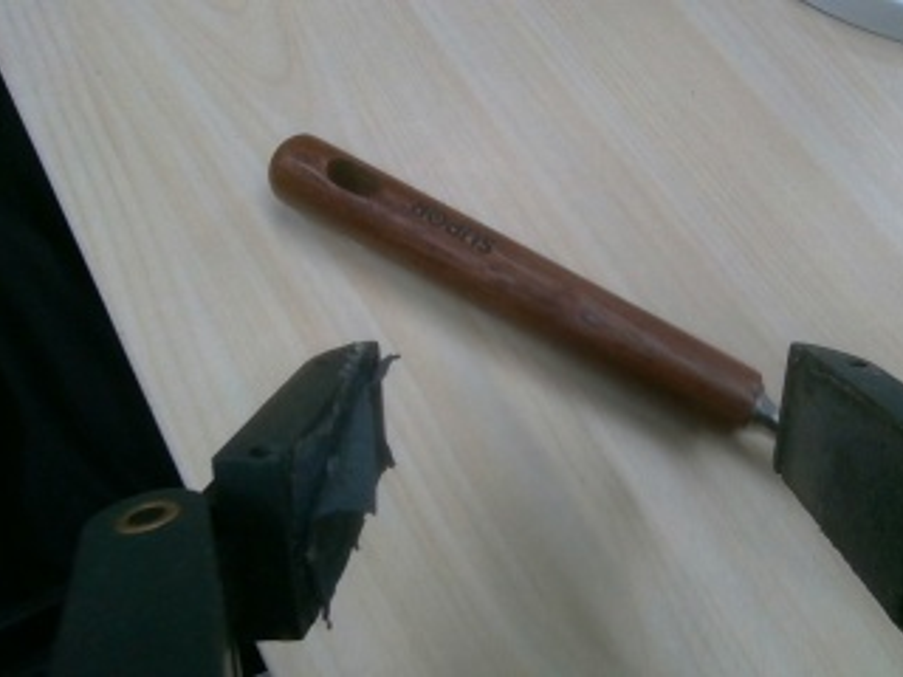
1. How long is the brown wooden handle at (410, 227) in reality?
about 126mm
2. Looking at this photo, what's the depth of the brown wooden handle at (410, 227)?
about 143mm
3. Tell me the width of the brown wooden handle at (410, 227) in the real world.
about 16mm
